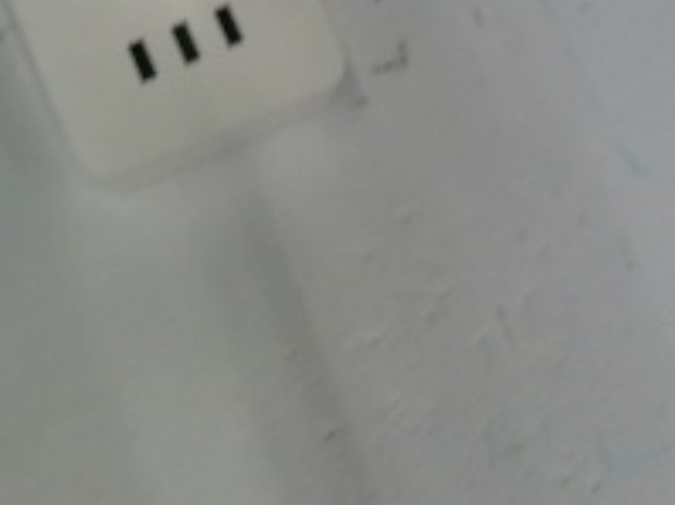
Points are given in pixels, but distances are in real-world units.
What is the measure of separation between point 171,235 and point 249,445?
2.84 inches

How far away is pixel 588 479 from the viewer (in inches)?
10.13

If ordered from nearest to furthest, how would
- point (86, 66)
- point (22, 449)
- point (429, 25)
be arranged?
point (86, 66), point (22, 449), point (429, 25)

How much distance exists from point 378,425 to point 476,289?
0.181 ft

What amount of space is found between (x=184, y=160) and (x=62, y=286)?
0.058 metres

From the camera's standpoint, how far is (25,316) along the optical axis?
0.753 ft

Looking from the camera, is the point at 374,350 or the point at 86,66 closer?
the point at 86,66

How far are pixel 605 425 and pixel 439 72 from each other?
0.426 ft

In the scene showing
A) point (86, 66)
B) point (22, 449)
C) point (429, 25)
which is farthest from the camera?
point (429, 25)

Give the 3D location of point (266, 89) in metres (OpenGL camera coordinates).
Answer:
(-0.021, 0.048, -0.216)

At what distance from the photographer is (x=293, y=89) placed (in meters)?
0.217

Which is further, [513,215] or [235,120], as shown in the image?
[513,215]

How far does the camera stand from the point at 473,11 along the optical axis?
257mm

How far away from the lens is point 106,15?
0.209 metres

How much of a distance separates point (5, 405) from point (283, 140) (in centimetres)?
12.4

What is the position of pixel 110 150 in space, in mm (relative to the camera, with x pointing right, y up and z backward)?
(-66, 30, -208)

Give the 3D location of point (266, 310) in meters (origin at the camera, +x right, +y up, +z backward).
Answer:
(-0.024, -0.019, -0.242)

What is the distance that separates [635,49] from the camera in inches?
10.45

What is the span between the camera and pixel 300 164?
0.805 feet

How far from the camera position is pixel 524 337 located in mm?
255

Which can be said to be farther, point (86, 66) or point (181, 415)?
point (181, 415)

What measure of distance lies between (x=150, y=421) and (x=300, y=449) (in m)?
0.049

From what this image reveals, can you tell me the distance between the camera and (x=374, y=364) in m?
0.247
